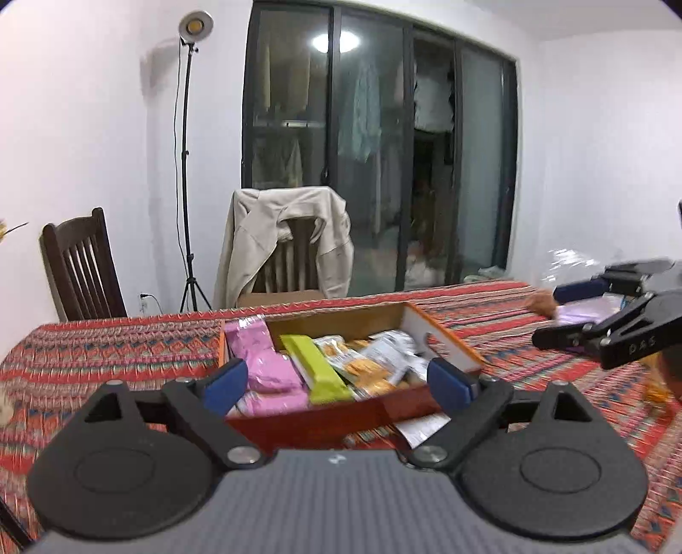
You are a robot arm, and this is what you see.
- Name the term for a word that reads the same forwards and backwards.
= Such a word is called a palindrome.
- Depth to the loose white packet near (420, 428), please. Answer in m. No need to be exact. Leave out the unit.
= 0.3
- From the camera, how far is the patterned red tablecloth near (107, 354) (m)? No need to be exact. Leave out the unit.
= 0.5
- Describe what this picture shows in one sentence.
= An open box of colourful packets sits on a table with a patterned red cloth, with robot grippers in view and chairs, a lamp on a stand and a glass-doored wardrobe behind.
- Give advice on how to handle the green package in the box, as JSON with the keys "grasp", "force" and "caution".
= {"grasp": "close the jaws across its narrow sides and lift straight up", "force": "gentle", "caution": "avoid dragging the neighbouring packets along with it"}
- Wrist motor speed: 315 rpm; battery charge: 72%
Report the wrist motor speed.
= The wrist motor speed is 315 rpm.
- Could you work out the distance between the spot at pixel (214, 81) and the patterned red tablecloth near (107, 354) (m)? No need to be exact. Leave out the unit.
= 1.7
